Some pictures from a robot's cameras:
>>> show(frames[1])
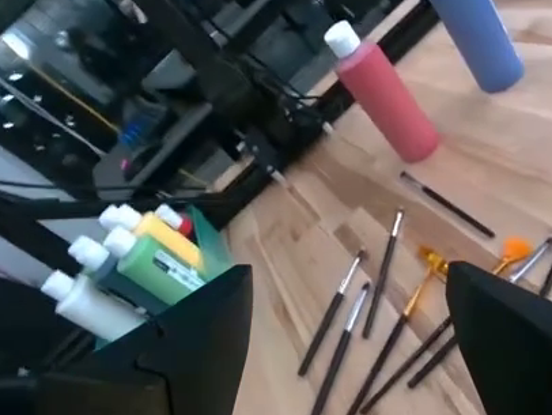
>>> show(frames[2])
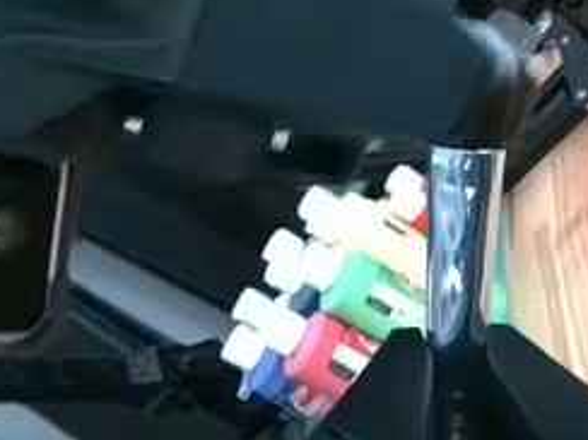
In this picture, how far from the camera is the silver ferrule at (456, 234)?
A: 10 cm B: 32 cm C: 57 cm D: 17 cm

A

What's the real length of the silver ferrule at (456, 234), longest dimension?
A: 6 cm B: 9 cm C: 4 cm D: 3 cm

D

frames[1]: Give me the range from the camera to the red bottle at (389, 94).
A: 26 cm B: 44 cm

B

